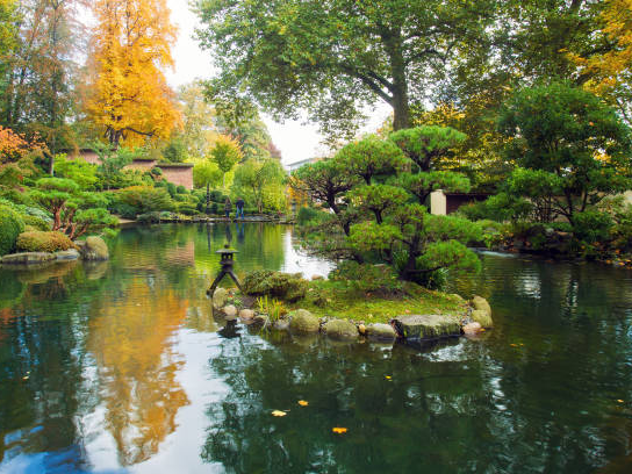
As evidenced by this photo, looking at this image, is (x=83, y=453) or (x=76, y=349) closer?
(x=83, y=453)

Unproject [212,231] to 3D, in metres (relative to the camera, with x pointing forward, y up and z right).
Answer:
(20.87, 0.25, -4.89)

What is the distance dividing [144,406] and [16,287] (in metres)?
6.10

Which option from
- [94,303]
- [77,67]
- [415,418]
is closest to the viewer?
[415,418]

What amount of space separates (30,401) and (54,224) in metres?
10.7

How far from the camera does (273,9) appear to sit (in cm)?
1262

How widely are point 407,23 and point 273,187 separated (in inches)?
762

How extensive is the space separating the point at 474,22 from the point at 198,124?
36408 millimetres

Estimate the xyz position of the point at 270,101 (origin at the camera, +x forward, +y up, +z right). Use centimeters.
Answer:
(1488, 452, -154)

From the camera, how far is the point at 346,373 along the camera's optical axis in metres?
4.40

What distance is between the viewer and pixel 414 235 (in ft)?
20.6

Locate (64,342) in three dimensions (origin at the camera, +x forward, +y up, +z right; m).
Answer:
(5.14, -1.23, -2.94)

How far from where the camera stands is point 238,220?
95.5ft

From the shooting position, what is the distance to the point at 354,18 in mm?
11443

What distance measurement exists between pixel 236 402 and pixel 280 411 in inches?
16.5

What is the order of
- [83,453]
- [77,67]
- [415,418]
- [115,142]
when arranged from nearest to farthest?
[83,453] < [415,418] < [77,67] < [115,142]

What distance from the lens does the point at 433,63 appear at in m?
14.8

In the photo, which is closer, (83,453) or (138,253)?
(83,453)

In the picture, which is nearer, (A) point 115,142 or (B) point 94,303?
(B) point 94,303

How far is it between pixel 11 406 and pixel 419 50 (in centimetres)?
1391

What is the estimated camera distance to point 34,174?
2146 cm

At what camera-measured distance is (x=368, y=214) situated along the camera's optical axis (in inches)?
263

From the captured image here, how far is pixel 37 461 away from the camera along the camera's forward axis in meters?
2.82
